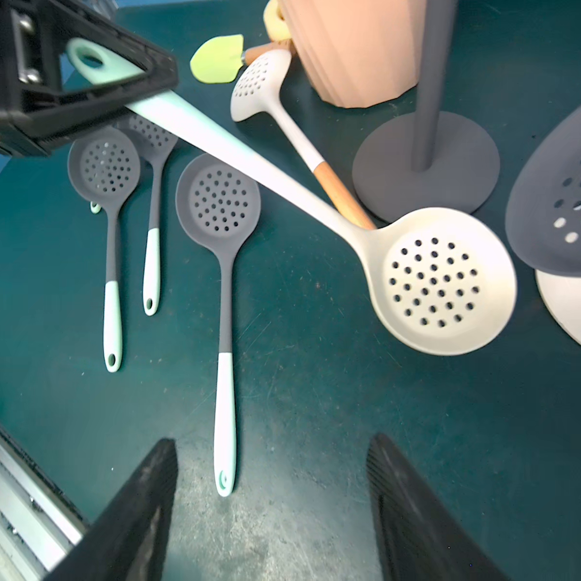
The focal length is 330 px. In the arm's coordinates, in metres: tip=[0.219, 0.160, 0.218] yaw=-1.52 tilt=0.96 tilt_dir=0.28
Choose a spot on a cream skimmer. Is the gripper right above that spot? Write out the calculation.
Cream skimmer: pixel (435, 281)
Where the gripper would land: (340, 451)
Offset right in the image ~ 0.091 m
Offset up in the image ~ 0.114 m
Image right, in the arm's axes = (cos(yaw), sin(yaw)) = (cos(-1.52), sin(-1.52)) = (0.051, -0.999)
Image up, in the arm's axes = (-sin(yaw), cos(yaw)) = (0.999, 0.051)
Move = offset right * image right + offset up * image up = 0.091 * (0.051, -0.999) + 0.114 * (0.999, 0.051) = (0.119, -0.085) m
Target = tip + move = (0.219, 0.160) + (0.119, -0.085) = (0.338, 0.075) m
Length of the move = sqrt(0.119**2 + (-0.085)**2) = 0.146 m
Lined up (within 0.02 m)? 0.146 >= 0.02, so no
